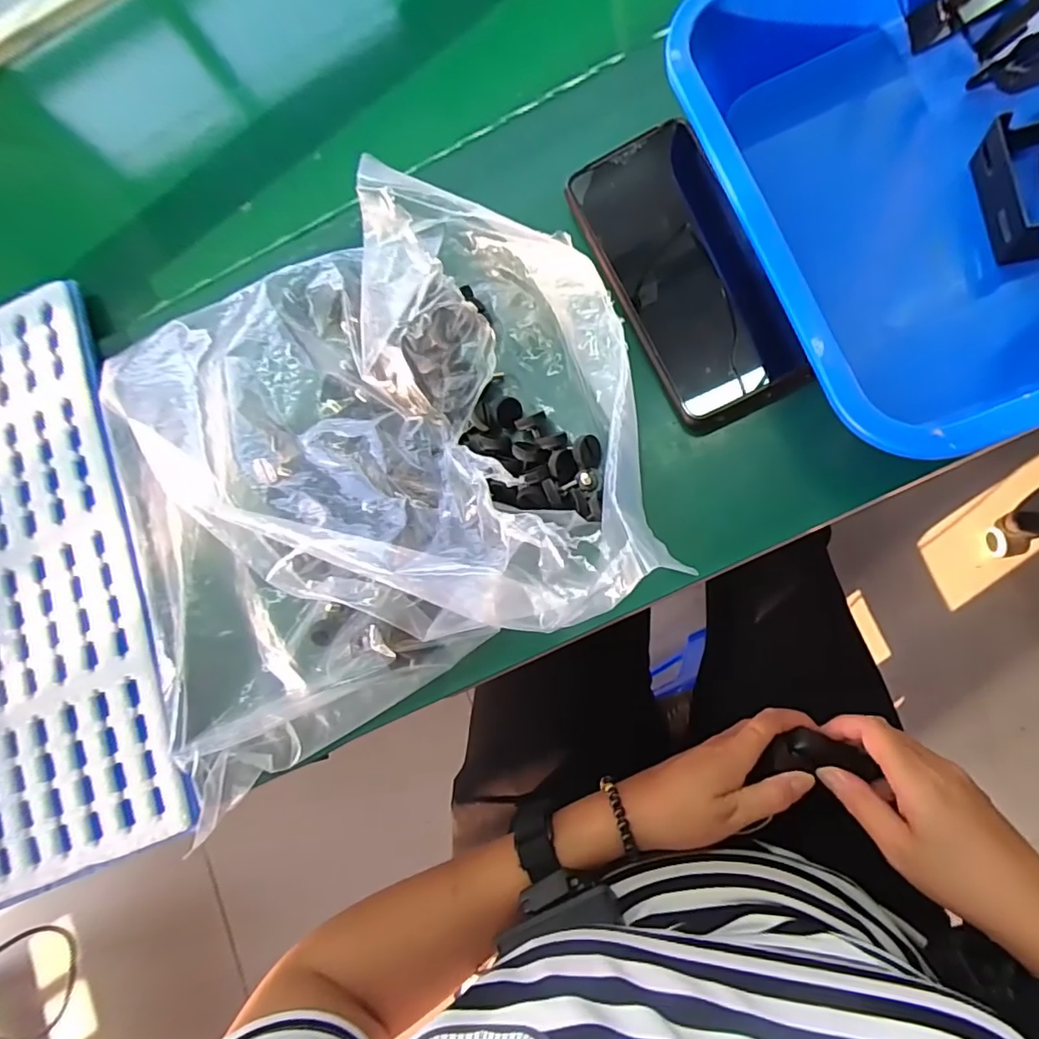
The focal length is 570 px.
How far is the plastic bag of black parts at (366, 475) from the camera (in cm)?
27.6
